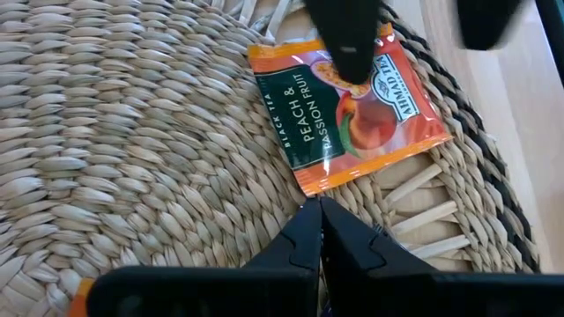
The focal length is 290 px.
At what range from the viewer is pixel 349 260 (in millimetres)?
67

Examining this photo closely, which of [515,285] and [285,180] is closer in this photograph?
[515,285]

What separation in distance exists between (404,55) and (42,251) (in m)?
0.163

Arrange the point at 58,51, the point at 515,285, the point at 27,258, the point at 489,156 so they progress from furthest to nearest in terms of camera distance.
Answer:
the point at 489,156 > the point at 58,51 > the point at 27,258 > the point at 515,285

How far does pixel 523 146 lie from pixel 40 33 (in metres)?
0.226

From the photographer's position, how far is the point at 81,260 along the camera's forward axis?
9.1 cm

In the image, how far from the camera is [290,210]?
0.108 metres

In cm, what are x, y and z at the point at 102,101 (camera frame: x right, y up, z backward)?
(-6.8, 2.3, -10.7)

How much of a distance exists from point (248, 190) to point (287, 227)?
0.034 meters

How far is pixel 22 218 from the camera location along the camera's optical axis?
0.296 ft

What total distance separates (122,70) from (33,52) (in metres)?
0.031

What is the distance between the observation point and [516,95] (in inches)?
6.20

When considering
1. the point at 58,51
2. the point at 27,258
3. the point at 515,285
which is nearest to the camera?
the point at 515,285

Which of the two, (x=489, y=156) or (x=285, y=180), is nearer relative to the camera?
(x=285, y=180)

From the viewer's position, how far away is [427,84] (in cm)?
13.7

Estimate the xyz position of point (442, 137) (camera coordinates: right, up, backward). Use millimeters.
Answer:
(71, 11, -126)

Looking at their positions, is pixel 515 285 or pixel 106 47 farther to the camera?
pixel 106 47

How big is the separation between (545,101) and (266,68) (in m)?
0.162

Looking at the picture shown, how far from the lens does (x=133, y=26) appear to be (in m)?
0.117

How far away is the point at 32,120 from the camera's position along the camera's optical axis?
0.327 ft

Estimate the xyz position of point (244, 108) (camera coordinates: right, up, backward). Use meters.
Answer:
(-0.016, 0.022, -0.117)

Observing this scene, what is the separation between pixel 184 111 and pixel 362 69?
0.072m

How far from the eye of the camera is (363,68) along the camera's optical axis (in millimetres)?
70
